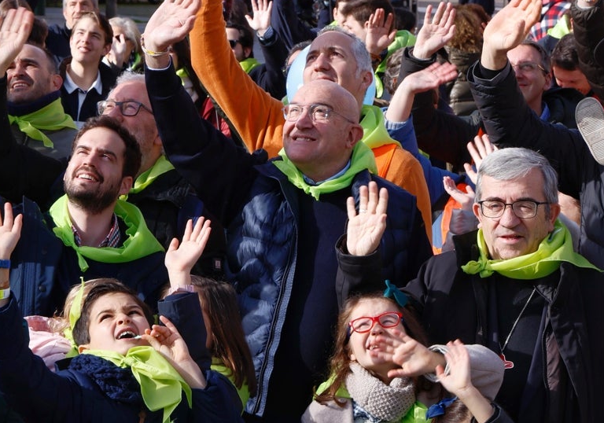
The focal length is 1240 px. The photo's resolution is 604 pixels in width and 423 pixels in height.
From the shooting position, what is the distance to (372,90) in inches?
237

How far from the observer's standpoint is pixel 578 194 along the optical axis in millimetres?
4838

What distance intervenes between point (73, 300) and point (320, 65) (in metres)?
1.55

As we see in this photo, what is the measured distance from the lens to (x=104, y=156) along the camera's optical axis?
464cm

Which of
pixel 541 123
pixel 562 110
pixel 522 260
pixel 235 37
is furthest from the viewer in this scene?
pixel 235 37

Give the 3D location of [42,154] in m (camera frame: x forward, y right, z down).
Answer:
(5.28, -1.11, -0.24)

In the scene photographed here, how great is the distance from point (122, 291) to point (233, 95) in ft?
4.76

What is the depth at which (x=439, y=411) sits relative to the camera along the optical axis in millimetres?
3802

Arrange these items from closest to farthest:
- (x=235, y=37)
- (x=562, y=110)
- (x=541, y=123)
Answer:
1. (x=541, y=123)
2. (x=562, y=110)
3. (x=235, y=37)

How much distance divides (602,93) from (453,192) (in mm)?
819

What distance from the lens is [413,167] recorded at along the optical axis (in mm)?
5102

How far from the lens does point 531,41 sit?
683cm

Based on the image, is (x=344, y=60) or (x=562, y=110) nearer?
(x=344, y=60)

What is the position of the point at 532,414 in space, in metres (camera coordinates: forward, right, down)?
(3.86, 0.71, 0.62)

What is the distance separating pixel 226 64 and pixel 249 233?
1114 millimetres

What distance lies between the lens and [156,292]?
4500mm

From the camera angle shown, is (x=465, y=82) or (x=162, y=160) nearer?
(x=162, y=160)

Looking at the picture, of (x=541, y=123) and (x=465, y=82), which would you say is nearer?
(x=541, y=123)

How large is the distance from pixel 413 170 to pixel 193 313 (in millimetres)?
1588

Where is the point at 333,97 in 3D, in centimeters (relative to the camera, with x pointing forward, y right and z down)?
(444, 11, -41)

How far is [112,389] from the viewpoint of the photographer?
3714mm

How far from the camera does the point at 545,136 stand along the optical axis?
4558 mm

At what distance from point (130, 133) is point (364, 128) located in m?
0.94
